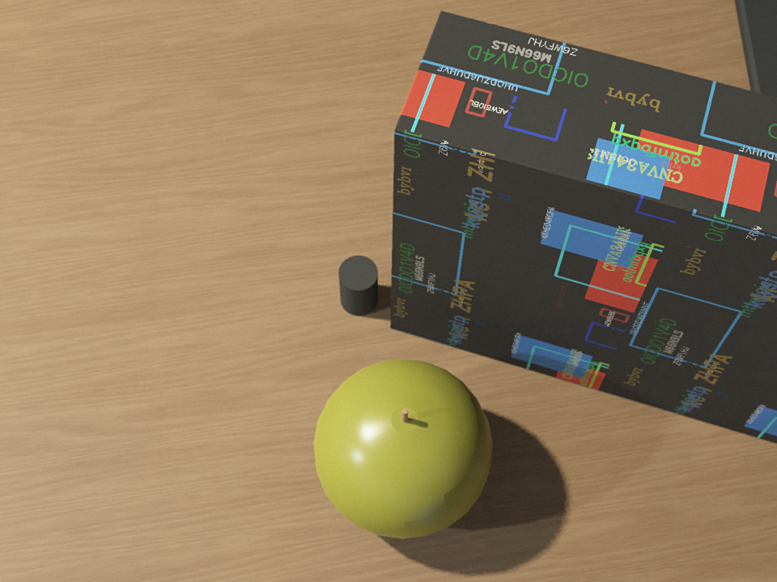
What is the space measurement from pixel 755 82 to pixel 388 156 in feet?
0.67

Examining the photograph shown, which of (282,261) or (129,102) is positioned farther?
(129,102)

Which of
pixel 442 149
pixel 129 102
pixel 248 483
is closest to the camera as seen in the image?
pixel 442 149

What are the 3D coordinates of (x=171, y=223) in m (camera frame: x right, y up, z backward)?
(-0.112, 0.035, -0.594)

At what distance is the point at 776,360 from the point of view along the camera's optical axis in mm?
473

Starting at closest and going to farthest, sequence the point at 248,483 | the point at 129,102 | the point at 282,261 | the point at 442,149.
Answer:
the point at 442,149, the point at 248,483, the point at 282,261, the point at 129,102

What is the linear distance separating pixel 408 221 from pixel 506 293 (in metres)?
0.06

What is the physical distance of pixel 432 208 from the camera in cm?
45.4

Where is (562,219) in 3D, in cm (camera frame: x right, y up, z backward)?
(6.5, 2.7, -43.1)

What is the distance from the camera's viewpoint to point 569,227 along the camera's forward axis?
434 mm

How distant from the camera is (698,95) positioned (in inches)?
16.59

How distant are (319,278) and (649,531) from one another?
0.657 ft

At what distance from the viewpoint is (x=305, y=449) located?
54.0 centimetres

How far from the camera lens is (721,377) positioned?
502 millimetres

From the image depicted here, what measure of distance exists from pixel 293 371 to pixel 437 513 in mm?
118

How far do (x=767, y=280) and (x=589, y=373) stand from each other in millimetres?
132

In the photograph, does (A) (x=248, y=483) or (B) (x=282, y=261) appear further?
(B) (x=282, y=261)

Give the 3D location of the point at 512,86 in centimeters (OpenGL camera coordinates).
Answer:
(4.6, 7.5, -42.2)

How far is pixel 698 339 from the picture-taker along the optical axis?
1.569 feet

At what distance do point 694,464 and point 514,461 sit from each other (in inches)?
3.32

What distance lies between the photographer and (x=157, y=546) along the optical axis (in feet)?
1.70

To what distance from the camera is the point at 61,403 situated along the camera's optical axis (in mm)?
549

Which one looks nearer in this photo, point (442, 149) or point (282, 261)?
point (442, 149)
